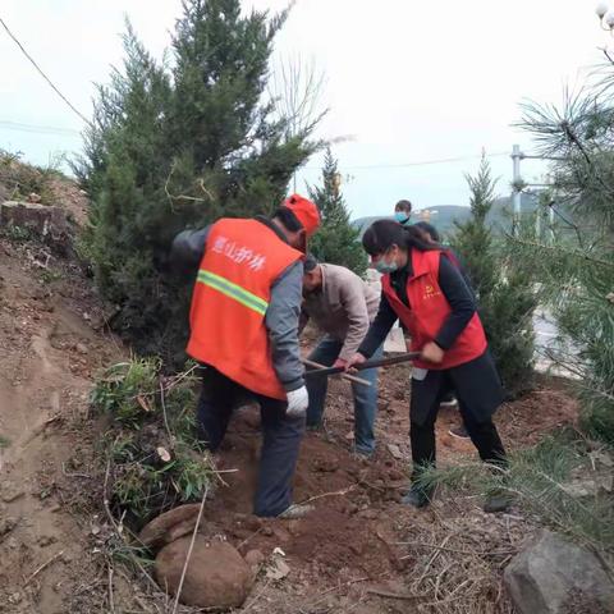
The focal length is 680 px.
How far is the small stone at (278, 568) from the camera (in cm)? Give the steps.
Endpoints: (277, 556), (277, 580)
Actual size ≈ 11.1 cm
Size in pixels = 580 − 556 = 24 px
Distance from the camera = focal length × actual size ÷ size in pixels = 680 × 11.1 ÷ 24 = 314.5 cm
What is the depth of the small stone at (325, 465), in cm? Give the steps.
Endpoints: (314, 466), (338, 466)
Actual size ≈ 14.6 cm
Size in pixels = 338 − 314 = 24 px
Distance from the camera = focal length × actual size ÷ size in pixels = 680 × 14.6 ÷ 24 = 413.7 cm
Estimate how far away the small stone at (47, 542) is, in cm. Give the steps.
Endpoints: (38, 543), (56, 537)
Actual size ≈ 7.9 cm
Size in pixels = √((56 − 38)² + (543 − 537)²) = 19 px
Distance from the camera = focal length × actual size ÷ size in pixels = 680 × 7.9 ÷ 19 = 282.7 cm
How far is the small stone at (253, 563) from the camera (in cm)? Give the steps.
Endpoints: (248, 550), (260, 570)
Actual size ≈ 10.7 cm
Size in pixels = √((260 − 248)² + (570 − 550)²) = 23 px
Distance from the camera = focal length × actual size ÷ size in pixels = 680 × 10.7 ÷ 23 = 316.3 cm
